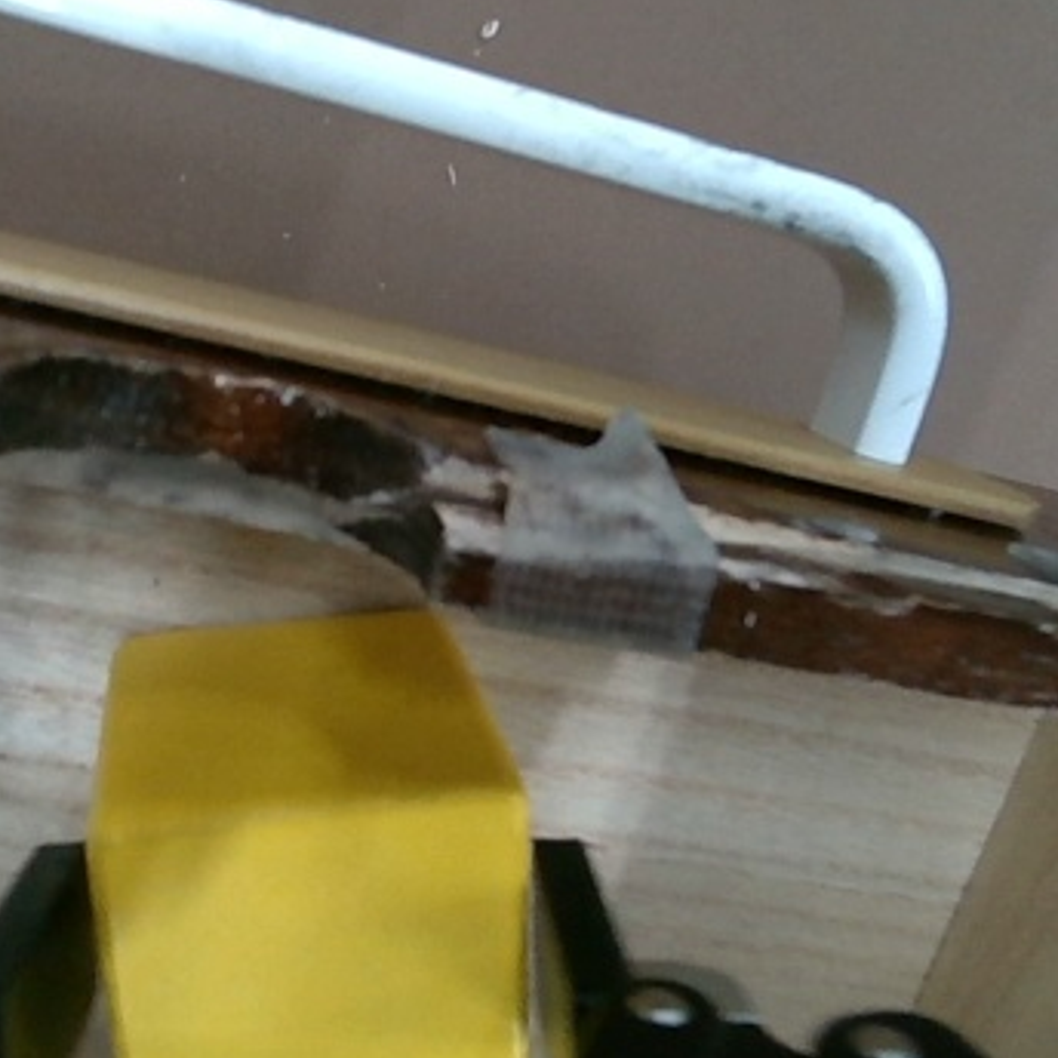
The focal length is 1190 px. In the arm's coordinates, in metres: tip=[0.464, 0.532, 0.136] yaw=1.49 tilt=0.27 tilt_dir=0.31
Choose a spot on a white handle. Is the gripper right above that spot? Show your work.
White handle: at (201, 10)
Spot straight below the gripper: (310, 893)
Offset right in the picture ≈ -0.007 m
Offset up in the picture ≈ 0.115 m
Picture right, in the arm's axes = (cos(yaw), sin(yaw)) = (cos(1.49), sin(1.49)) = (0.081, 0.997)
Picture up, in the arm's axes = (-sin(yaw), cos(yaw)) = (-0.997, 0.081)
Move = offset right × picture right + offset up × picture up = -0.007 × (0.081, 0.997) + 0.115 × (-0.997, 0.081) = (-0.115, 0.002) m
Target = tip + move = (0.464, 0.532) + (-0.115, 0.002) = (0.349, 0.534) m
Distance to move = √((-0.115)² + 0.002²) = 0.115 m
Lined up (within 0.02 m)? 0.115 ≥ 0.02, so no
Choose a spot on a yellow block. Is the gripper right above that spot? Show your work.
Yellow block: at (306, 899)
Spot straight below the gripper: (310, 893)
Offset right in the picture ≈ -0.001 m
Offset up in the picture ≈ 0.023 m
Picture right, in the arm's axes = (cos(yaw), sin(yaw)) = (cos(1.49), sin(1.49)) = (0.081, 0.997)
Picture up, in the arm's axes = (-sin(yaw), cos(yaw)) = (-0.997, 0.081)
Move = offset right × picture right + offset up × picture up = -0.001 × (0.081, 0.997) + 0.023 × (-0.997, 0.081) = (-0.023, 0.001) m
Target = tip + move = (0.464, 0.532) + (-0.023, 0.001) = (0.441, 0.533) m
Distance to move = √((-0.023)² + 0.001²) = 0.023 m
Lined up (within 0.02 m)? 0.023 ≥ 0.02, so no
